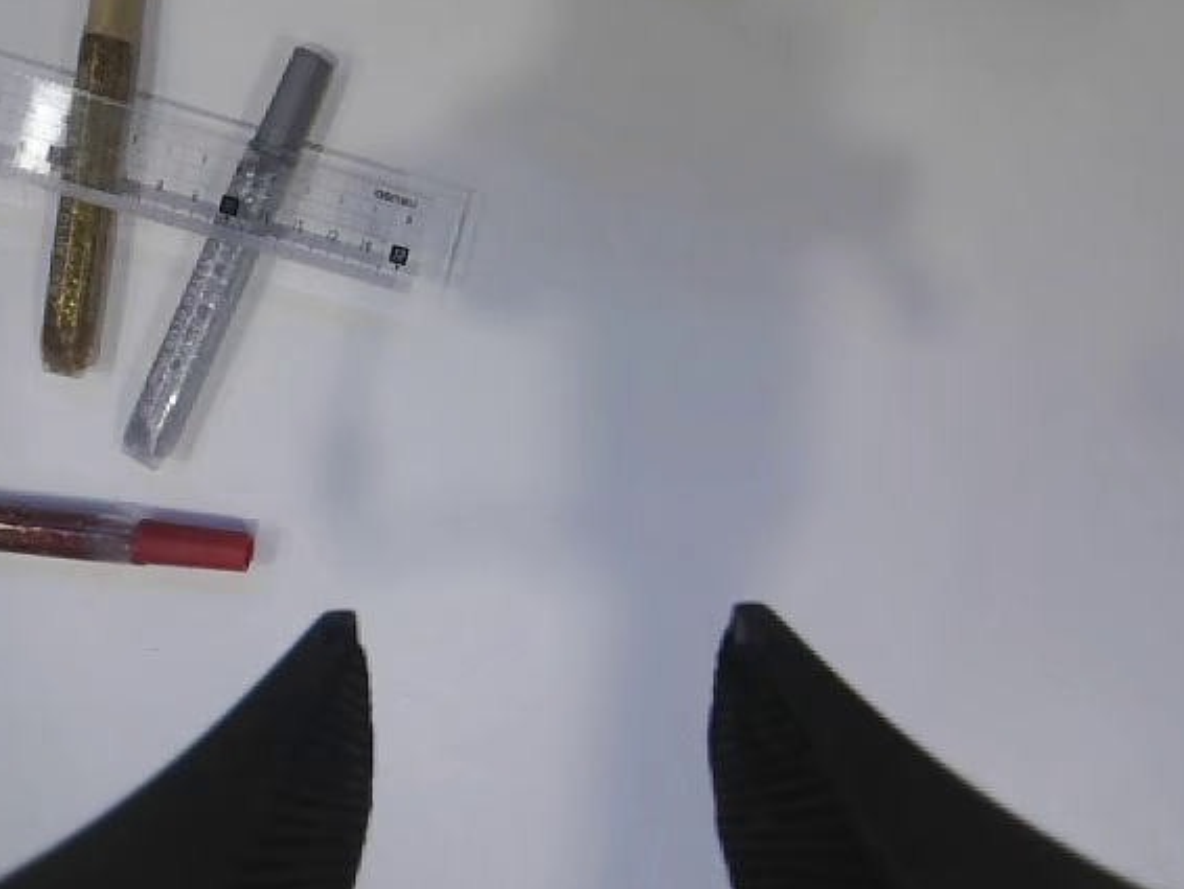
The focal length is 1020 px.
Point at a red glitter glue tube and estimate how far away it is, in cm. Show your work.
Position in the image: (61, 526)
Edge pixels: (61, 557), (67, 496)
Size in the image = √((67 − 61)² + (557 − 496)²) = 61 px
True size ≈ 1.9 cm
Distance = focal length × true size ÷ size in the image = 1020 × 1.9 ÷ 61 = 31.8 cm
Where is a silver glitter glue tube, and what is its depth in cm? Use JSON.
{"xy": [220, 283], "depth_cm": 30.5}
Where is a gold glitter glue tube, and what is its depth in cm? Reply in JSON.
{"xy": [93, 191], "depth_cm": 29.9}
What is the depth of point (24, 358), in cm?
31.1
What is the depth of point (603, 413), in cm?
31.9
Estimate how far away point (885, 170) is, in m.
0.316
